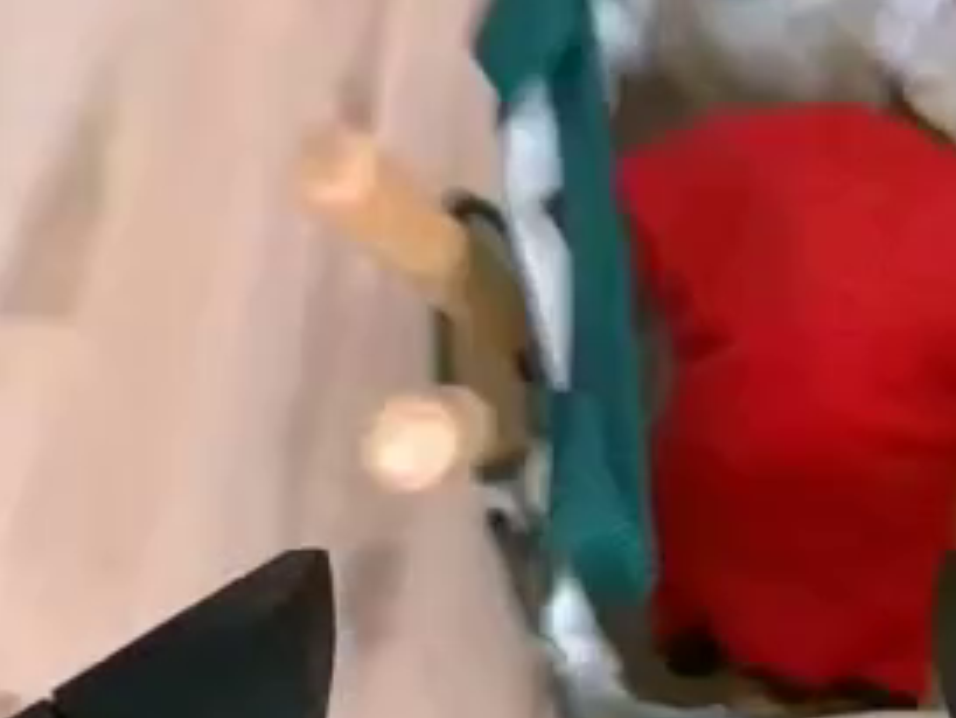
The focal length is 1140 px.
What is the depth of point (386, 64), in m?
0.435
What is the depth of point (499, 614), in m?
0.344
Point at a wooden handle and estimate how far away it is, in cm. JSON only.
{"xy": [428, 436], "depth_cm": 18.6}
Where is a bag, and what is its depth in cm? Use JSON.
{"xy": [621, 47], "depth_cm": 25.5}
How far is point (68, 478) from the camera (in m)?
0.371
